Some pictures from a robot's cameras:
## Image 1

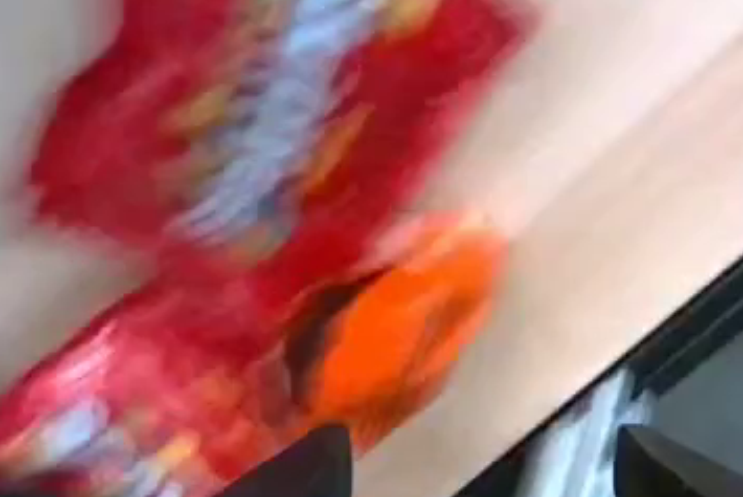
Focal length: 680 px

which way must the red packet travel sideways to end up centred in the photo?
right
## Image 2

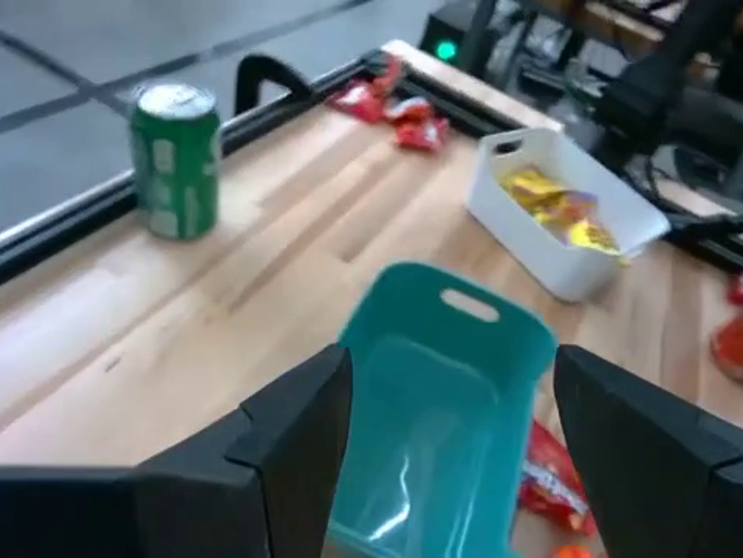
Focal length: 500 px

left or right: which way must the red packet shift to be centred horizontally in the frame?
left
